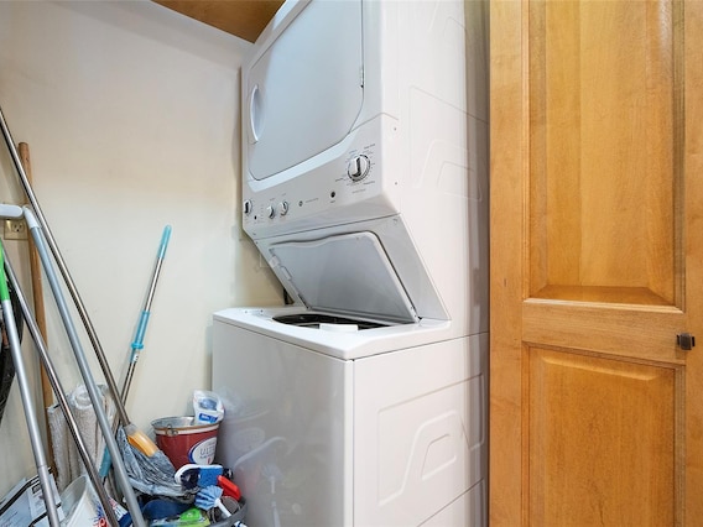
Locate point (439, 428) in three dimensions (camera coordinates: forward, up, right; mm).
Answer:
(1147, -524, 281)

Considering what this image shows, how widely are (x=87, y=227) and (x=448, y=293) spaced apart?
1.52m

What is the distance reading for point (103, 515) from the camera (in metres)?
1.17

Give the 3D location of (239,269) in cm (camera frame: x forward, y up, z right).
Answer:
(194, -3, -60)

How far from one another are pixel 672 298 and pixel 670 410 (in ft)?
0.85

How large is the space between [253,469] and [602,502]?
1.09 meters

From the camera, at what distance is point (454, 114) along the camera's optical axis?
1.26 m

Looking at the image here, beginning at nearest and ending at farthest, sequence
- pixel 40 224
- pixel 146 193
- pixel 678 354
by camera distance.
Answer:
pixel 678 354 → pixel 40 224 → pixel 146 193

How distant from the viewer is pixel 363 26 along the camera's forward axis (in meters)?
1.09

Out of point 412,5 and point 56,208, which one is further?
point 56,208

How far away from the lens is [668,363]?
822mm

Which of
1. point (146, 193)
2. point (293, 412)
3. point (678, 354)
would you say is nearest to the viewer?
point (678, 354)

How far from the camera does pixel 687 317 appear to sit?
0.79 meters

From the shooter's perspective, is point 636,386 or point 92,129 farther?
point 92,129

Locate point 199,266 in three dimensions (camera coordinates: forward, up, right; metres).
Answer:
(1.82, -0.02, -0.76)

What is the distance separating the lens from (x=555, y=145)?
3.34 feet

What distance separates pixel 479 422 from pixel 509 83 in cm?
114

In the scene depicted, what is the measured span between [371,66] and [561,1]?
55 centimetres

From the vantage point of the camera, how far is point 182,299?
70.1 inches

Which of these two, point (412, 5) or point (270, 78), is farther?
point (270, 78)

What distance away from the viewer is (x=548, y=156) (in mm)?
1030

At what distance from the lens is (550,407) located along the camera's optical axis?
1027 mm

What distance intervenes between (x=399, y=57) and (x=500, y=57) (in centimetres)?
32
